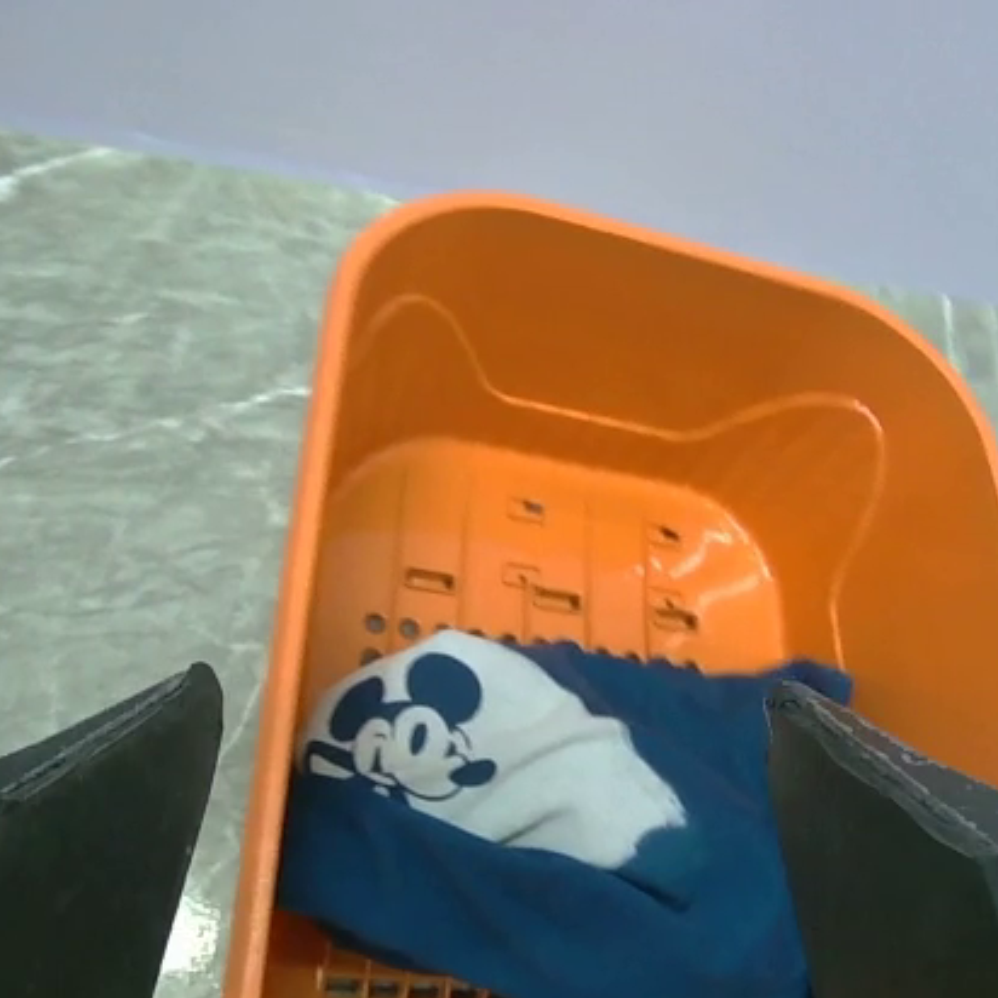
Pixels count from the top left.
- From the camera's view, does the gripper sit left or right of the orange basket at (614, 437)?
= left
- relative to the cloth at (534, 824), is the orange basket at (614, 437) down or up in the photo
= up
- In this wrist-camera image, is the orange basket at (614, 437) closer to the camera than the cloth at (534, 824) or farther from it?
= farther
